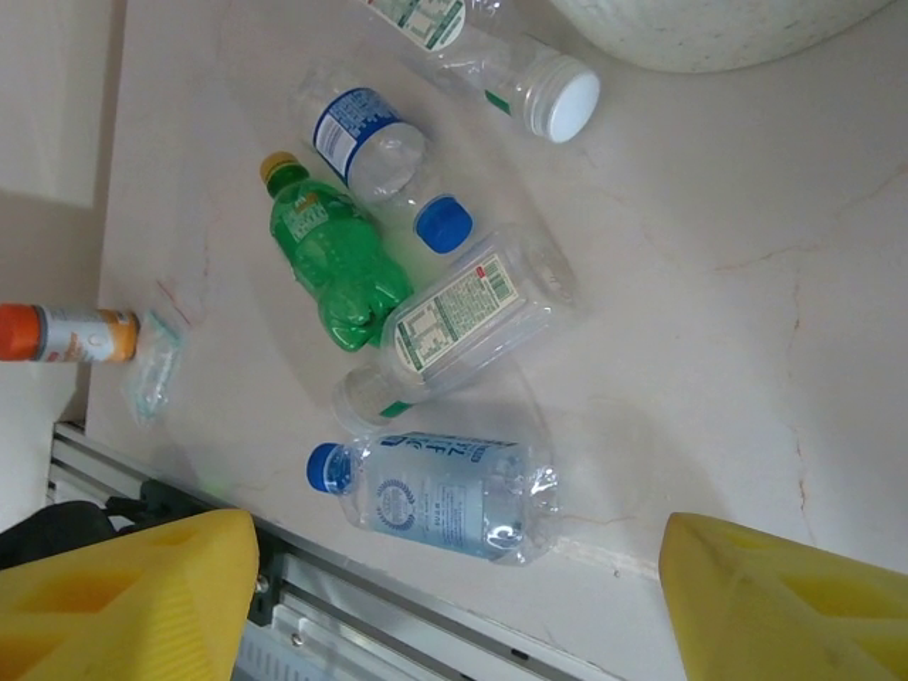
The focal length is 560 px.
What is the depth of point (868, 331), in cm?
23.7
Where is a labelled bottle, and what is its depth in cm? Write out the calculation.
Pixel: (464, 495)
Endpoints: (419, 543), (446, 435)
Size in pixels = √((446 - 419)² + (543 - 435)²) = 111 px
Actual size ≈ 5.9 cm
Depth = focal length × actual size / size in pixels = 560 × 5.9 / 111 = 29.8 cm
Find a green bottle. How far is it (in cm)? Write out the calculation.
Pixel: (335, 254)
Endpoints: (293, 268), (368, 221)
Size in pixels = √((368 - 293)² + (268 - 221)²) = 89 px
Actual size ≈ 5.7 cm
Depth = focal length × actual size / size in pixels = 560 × 5.7 / 89 = 35.9 cm
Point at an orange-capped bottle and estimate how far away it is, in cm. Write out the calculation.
Pixel: (36, 332)
Endpoints: (67, 361), (69, 308)
Size in pixels = √((69 - 67)² + (361 - 308)²) = 53 px
Actual size ≈ 4.9 cm
Depth = focal length × actual size / size in pixels = 560 × 4.9 / 53 = 51.8 cm
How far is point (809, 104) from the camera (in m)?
0.252
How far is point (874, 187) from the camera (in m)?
0.238
